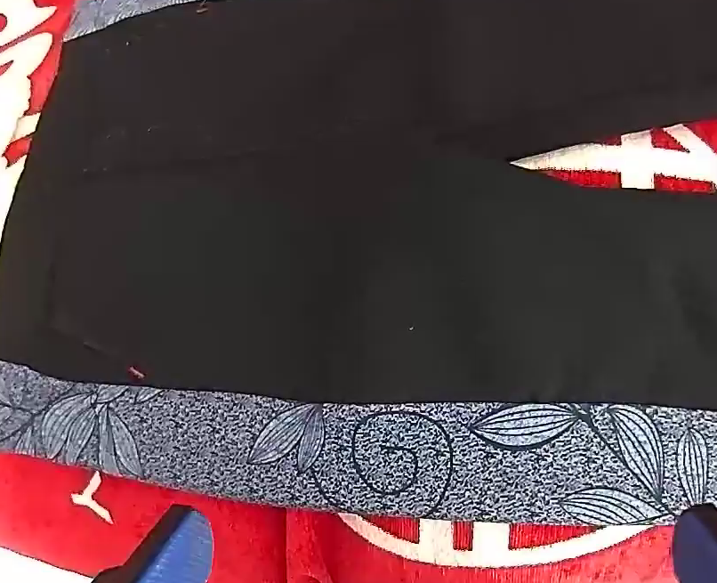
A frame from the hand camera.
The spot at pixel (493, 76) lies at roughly 26.8 cm from the camera.
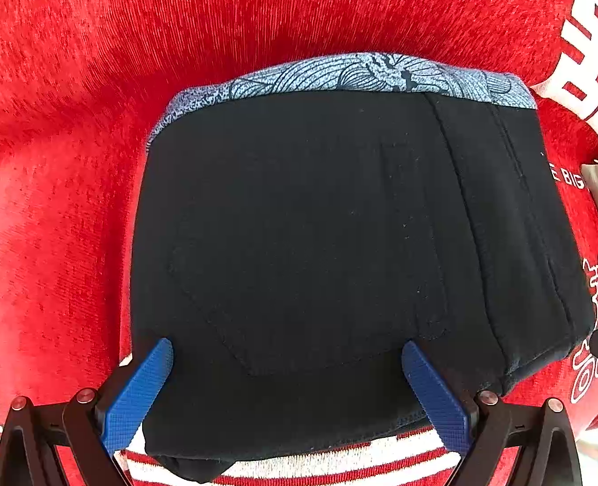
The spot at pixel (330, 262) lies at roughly 10.6 cm from the camera.
